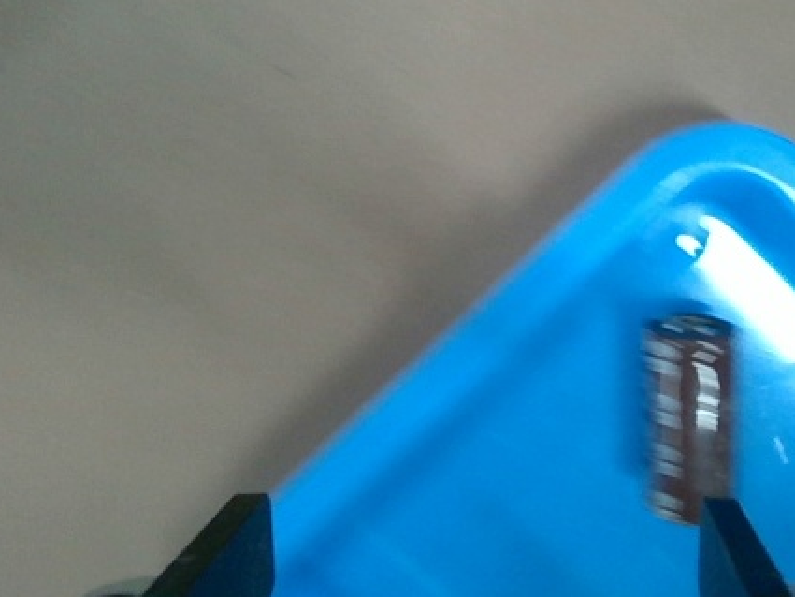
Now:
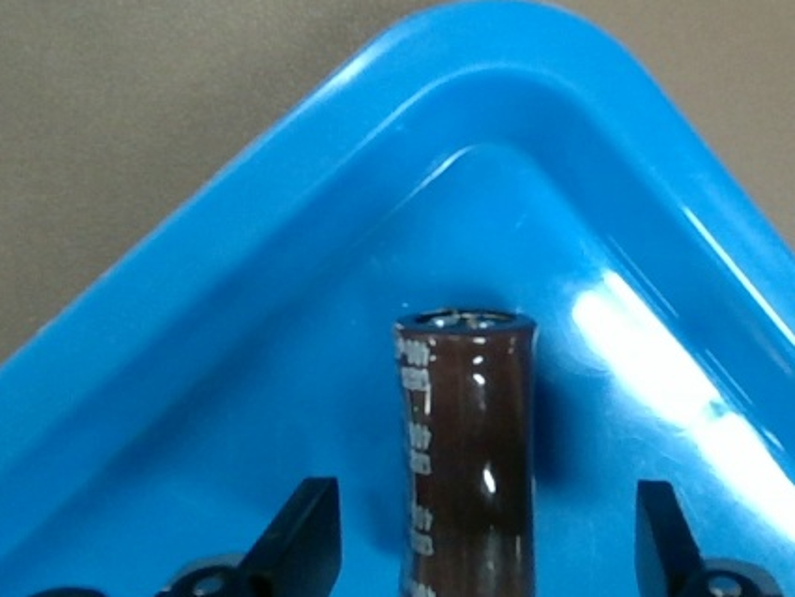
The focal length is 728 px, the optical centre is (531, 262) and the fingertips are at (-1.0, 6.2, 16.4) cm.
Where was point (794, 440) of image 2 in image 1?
out of view
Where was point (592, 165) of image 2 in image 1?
[773, 218]
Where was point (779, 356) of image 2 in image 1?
out of view
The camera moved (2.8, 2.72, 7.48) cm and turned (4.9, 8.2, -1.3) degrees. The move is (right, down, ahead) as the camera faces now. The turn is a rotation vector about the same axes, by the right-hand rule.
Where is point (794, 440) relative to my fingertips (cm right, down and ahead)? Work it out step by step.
In image 1: out of view, so can't triangulate
Depth by eye ≈ 17.0 cm
Right of the camera = (x - centre x) · depth / focal length = (794 - 531) · 17.0 / 728 = 6.1 cm
Down from the camera = (y - centre y) · depth / focal length = (440 - 262) · 17.0 / 728 = 4.2 cm
Offset = (right, down, depth) - fingertips = (6.1, 4.2, 17.0) - (-1.0, 6.2, 16.4) = (7.1, -2.0, 0.6) cm
Would the fingertips close on that exact spot? no
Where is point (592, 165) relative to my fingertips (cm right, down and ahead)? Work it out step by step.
In image 1: (773, 218)
Lens distortion: small
With the camera's turn undone = (773, 218) rotated by (-4.9, -8.2, 1.3) degrees = (662, 285)
Parallax in y = 285 - 165 = 120 px
Pixels from centre = 285 - 262 = 23 px
Depth = (focal length · move down - pixels from centre · move ahead) / parallax = (728 · 2.72 - 23 · 7.48) / 120 = (1980.16 - 172.04) / 120 = 1808.12 / 120 = 15.1 cm
Right of the camera = (x - centre x) · depth / focal length = (592 - 531) · 15.1 / 728 = 1.3 cm
Down from the camera = (y - centre y) · depth / focal length = (165 - 262) · 15.1 / 728 = -2.0 cm
Offset = (right, down, depth) - fingertips = (1.3, -2.0, 15.1) - (-1.0, 6.2, 16.4) = (2.3, -8.2, -1.3) cm
Would the fingertips close on that exact spot? no
